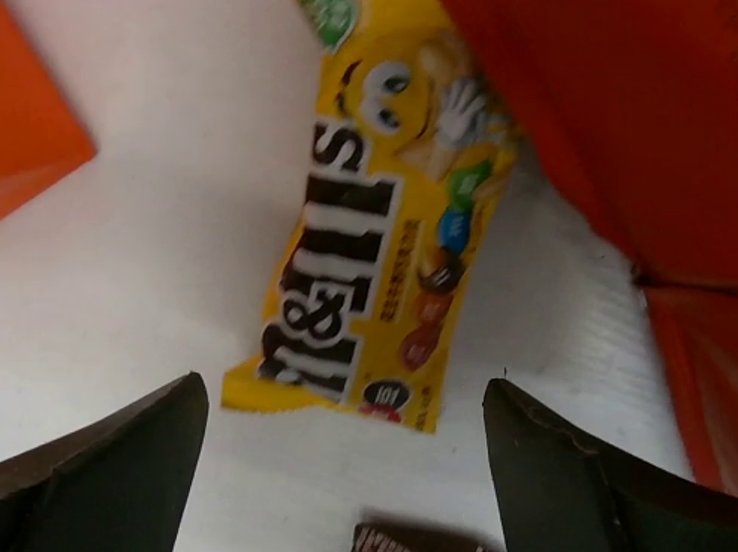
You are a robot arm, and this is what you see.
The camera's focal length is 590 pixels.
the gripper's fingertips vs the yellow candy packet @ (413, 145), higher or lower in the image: Lower
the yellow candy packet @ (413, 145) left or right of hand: Right
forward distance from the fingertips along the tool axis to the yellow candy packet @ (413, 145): 2.7 centimetres
